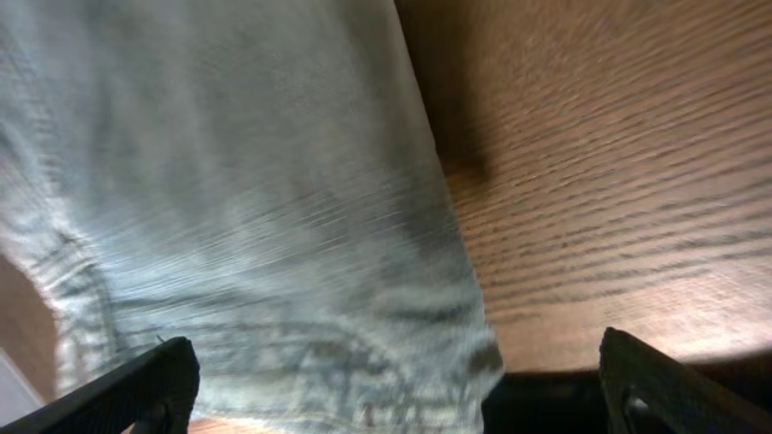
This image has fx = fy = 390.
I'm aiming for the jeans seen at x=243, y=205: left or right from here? left
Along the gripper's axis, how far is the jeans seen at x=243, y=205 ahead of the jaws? 9 centimetres
